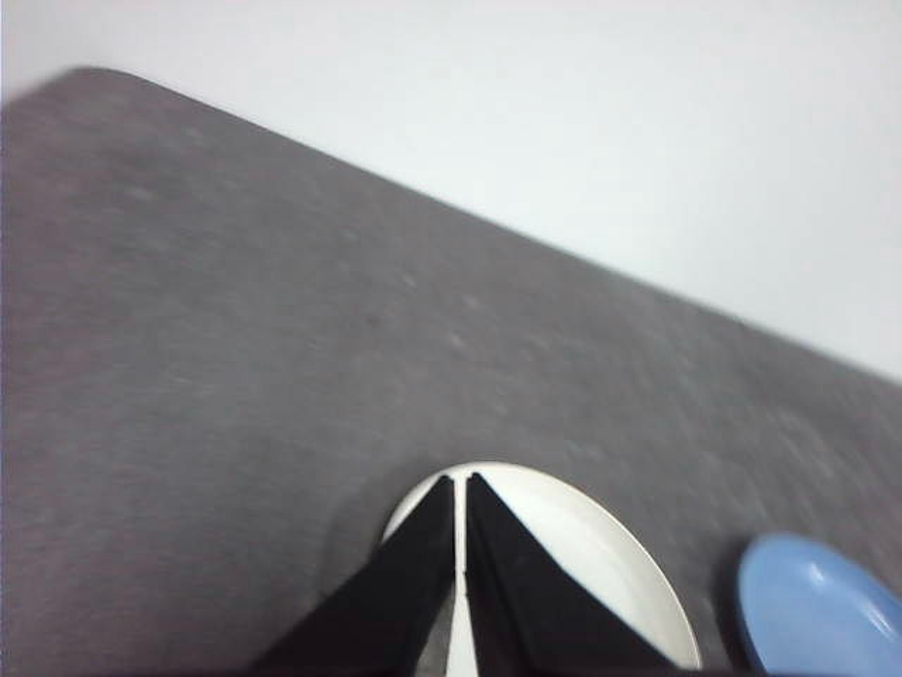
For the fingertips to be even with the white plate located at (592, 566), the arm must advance 9.3 inches.
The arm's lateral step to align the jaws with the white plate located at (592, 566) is 3.3 inches to the right.
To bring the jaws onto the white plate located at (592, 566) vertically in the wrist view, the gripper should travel 8.5 inches down.
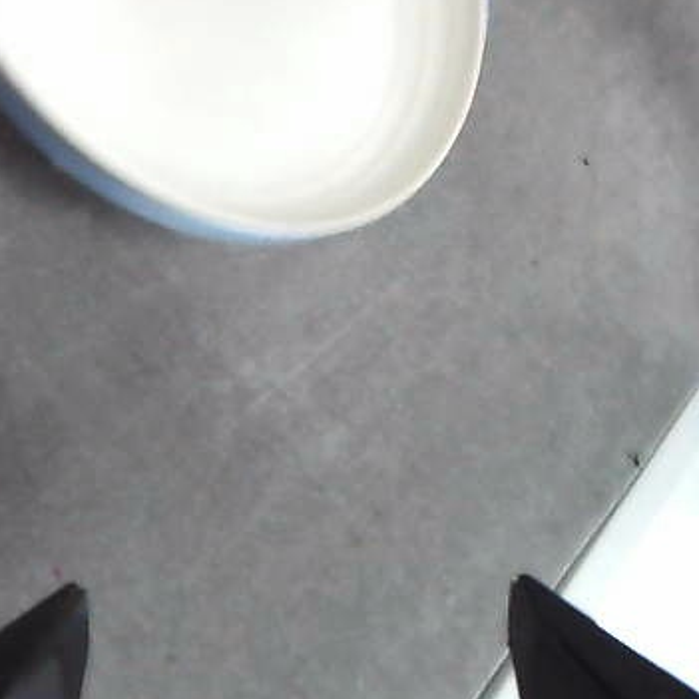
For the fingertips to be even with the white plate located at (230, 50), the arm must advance 10.7 inches.
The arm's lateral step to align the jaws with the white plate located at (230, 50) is 1.1 inches to the left.
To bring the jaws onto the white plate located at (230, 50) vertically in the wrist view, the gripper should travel 2.8 inches up.
